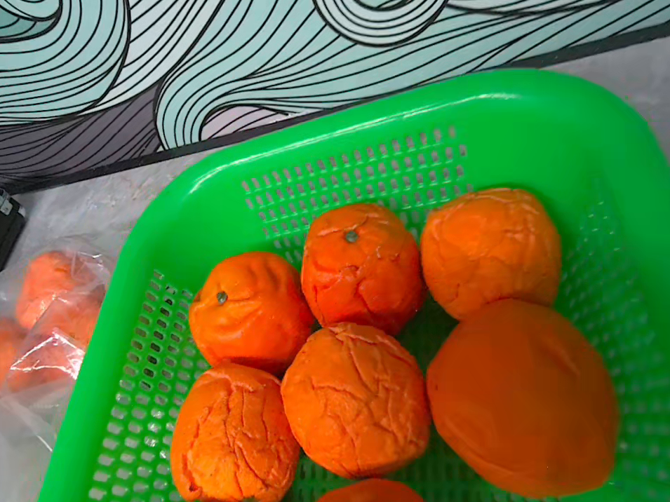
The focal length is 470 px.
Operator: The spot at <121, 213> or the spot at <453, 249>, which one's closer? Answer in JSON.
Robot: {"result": "spot at <453, 249>"}
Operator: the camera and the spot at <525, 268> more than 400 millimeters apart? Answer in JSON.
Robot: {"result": false}
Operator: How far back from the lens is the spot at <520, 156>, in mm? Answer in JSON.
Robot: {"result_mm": 256}
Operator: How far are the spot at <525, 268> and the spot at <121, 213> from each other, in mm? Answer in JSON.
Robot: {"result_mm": 382}
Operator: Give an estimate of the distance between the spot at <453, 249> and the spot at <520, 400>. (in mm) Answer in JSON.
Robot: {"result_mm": 76}
